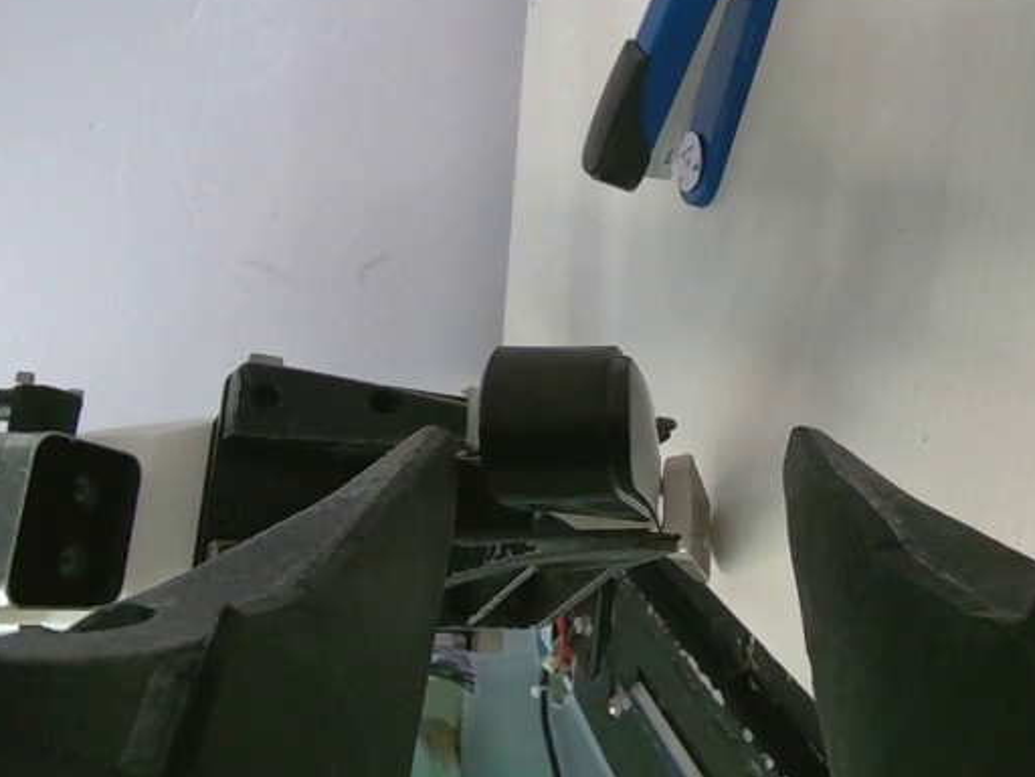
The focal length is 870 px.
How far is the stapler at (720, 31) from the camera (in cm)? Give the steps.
True span ≈ 5.1 cm
Edges: (649, 8), (762, 45)
Apparent span = √((762 - 649)² + (45 - 8)²) = 119 px
Depth = focal length × true span / apparent span = 870 × 5.1 / 119 = 37.3 cm
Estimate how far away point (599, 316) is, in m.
0.572
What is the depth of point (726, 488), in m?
0.401
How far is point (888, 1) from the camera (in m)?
0.296
